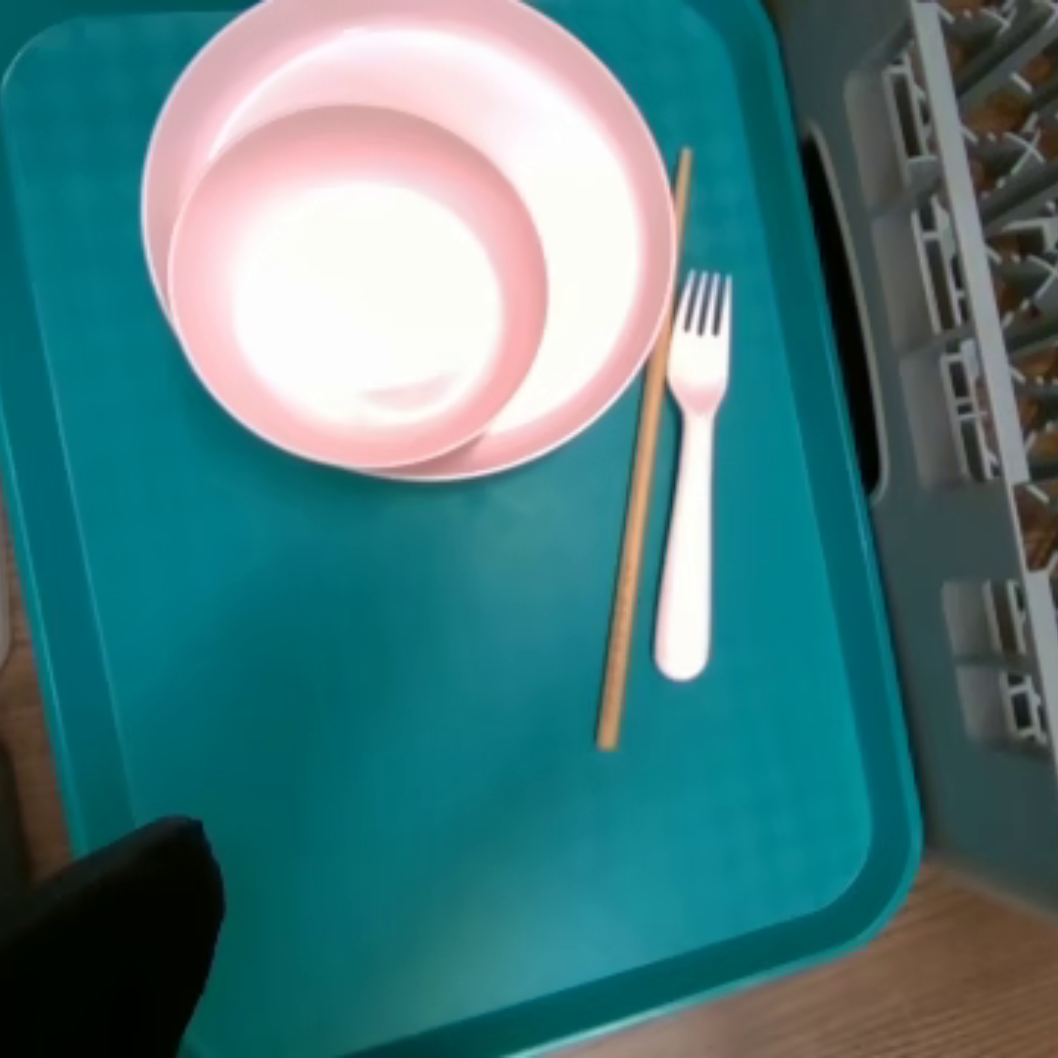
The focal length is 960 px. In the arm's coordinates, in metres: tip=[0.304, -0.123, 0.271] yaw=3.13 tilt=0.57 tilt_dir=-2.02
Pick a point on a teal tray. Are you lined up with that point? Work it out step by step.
Teal tray: pixel (324, 630)
Spot straight below the gripper: (479, 661)
Gap right in the picture ≈ -0.056 m
Gap up in the picture ≈ 0.011 m
Picture right, in the arm's axes = (cos(yaw), sin(yaw)) = (cos(3.13), sin(3.13)) = (-1.000, 0.012)
Picture up, in the arm's axes = (-sin(yaw), cos(yaw)) = (-0.012, -1.000)
Move = gap right × picture right + gap up × picture up = -0.056 × (-1.000, 0.012) + 0.011 × (-0.012, -1.000) = (0.056, -0.012) m
New position = tip + move = (0.304, -0.123) + (0.056, -0.012) = (0.360, -0.135) m
Distance to move = √(0.056² + (-0.012)²) = 0.057 m
Lined up (within 0.02 m)? 0.057 ≥ 0.02, so no
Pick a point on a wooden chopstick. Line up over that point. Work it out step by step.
Wooden chopstick: pixel (683, 180)
Spot straight below the gripper: (479, 661)
Gap right in the picture ≈ 0.076 m
Gap up in the picture ≈ 0.193 m
Picture right, in the arm's axes = (cos(yaw), sin(yaw)) = (cos(3.13), sin(3.13)) = (-1.000, 0.012)
Picture up, in the arm's axes = (-sin(yaw), cos(yaw)) = (-0.012, -1.000)
Move = gap right × picture right + gap up × picture up = 0.076 × (-1.000, 0.012) + 0.193 × (-0.012, -1.000) = (-0.078, -0.192) m
New position = tip + move = (0.304, -0.123) + (-0.078, -0.192) = (0.226, -0.315) m
Distance to move = √((-0.078)² + (-0.192)²) = 0.207 m
Already lined up (within 0.02 m)? 0.207 ≥ 0.02, so no
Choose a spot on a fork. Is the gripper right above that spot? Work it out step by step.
Fork: pixel (703, 339)
Spot straight below the gripper: (479, 661)
Gap right in the picture ≈ 0.084 m
Gap up in the picture ≈ 0.127 m
Picture right, in the arm's axes = (cos(yaw), sin(yaw)) = (cos(3.13), sin(3.13)) = (-1.000, 0.012)
Picture up, in the arm's axes = (-sin(yaw), cos(yaw)) = (-0.012, -1.000)
Move = gap right × picture right + gap up × picture up = 0.084 × (-1.000, 0.012) + 0.127 × (-0.012, -1.000) = (-0.086, -0.126) m
New position = tip + move = (0.304, -0.123) + (-0.086, -0.126) = (0.218, -0.249) m
Distance to move = √((-0.086)² + (-0.126)²) = 0.153 m
Lined up (within 0.02 m)? 0.153 ≥ 0.02, so no
